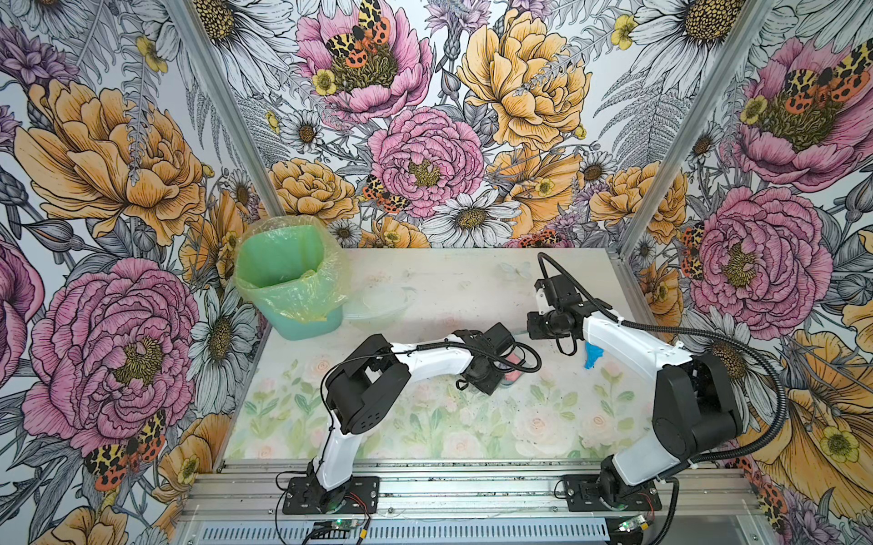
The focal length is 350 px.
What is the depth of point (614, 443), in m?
0.833
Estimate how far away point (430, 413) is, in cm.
86.8
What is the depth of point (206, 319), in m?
0.804
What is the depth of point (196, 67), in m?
0.770
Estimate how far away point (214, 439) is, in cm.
83.5
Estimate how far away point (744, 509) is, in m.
0.752
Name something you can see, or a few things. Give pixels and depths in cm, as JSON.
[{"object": "green bin with bag", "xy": [295, 269], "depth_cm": 100.0}, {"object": "aluminium rail frame", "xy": [428, 501], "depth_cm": 74.8}]
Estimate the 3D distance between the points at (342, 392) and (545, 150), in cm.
84.3
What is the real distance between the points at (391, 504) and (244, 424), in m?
0.411
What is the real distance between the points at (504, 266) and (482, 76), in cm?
57.8
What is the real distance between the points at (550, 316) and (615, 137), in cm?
57.0
